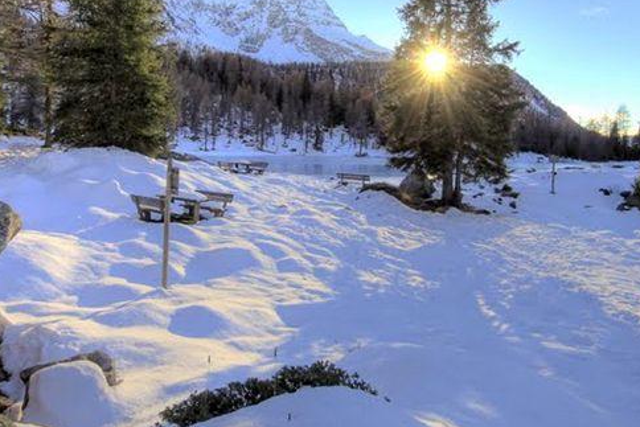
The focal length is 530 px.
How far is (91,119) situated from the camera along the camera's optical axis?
1908 centimetres

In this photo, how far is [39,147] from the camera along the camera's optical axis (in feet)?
74.9

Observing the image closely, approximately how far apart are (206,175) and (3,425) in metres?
14.7

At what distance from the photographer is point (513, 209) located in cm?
2299

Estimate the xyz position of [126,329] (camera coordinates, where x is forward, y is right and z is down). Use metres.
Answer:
(7.65, -2.53, 1.46)

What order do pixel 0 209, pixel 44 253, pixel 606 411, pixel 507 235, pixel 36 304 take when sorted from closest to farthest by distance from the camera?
pixel 606 411 < pixel 0 209 < pixel 36 304 < pixel 44 253 < pixel 507 235

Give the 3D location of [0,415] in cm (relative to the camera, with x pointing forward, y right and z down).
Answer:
(476, -251, 154)

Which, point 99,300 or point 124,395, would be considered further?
point 99,300

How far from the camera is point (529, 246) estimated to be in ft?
50.2

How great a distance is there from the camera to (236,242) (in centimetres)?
1254

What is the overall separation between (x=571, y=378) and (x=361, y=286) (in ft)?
16.4

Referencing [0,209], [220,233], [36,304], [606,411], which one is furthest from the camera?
[220,233]

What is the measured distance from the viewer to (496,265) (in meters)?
12.9

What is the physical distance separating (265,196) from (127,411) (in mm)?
12926

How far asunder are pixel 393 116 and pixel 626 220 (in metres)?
10.0

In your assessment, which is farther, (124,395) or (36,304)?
(36,304)

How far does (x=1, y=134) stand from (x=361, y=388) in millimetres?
21610

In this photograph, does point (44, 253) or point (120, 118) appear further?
point (120, 118)

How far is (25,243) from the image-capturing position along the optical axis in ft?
32.0

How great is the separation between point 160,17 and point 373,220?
11339mm

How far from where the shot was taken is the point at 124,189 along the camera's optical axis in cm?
1488

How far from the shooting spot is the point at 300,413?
137 inches

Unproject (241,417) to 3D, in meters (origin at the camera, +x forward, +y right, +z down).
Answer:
(3.58, -0.46, 1.22)
